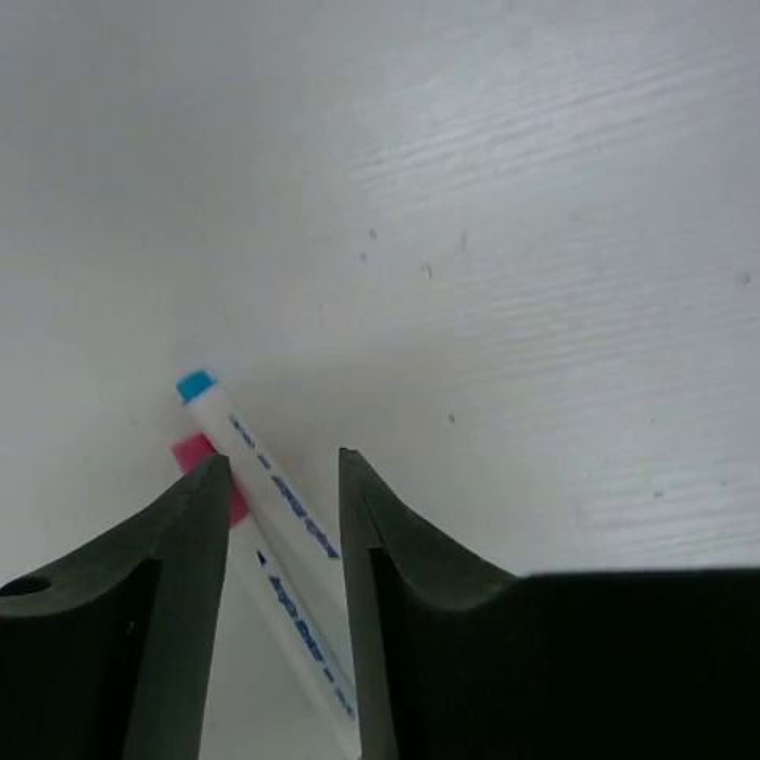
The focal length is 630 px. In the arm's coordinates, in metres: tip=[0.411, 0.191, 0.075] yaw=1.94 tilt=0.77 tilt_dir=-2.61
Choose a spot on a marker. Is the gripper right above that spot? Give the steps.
Marker: at (265, 483)
Where the gripper would land: (313, 427)
Error right in the image ≈ -0.015 m
Error up in the image ≈ -0.018 m
Image right, in the arm's axes = (cos(yaw), sin(yaw)) = (cos(1.94), sin(1.94)) = (-0.361, 0.933)
Image up, in the arm's axes = (-sin(yaw), cos(yaw)) = (-0.933, -0.361)
Move = error right · image right + error up · image up = -0.015 · (-0.361, 0.933) + (-0.018) · (-0.933, -0.361) = (0.022, -0.007) m
Target = tip + move = (0.411, 0.191) + (0.022, -0.007) = (0.433, 0.184) m
Length of the move = √(0.022² + (-0.007)²) = 0.023 m
Lined up (within 0.02 m)? 0.023 ≥ 0.02, so no
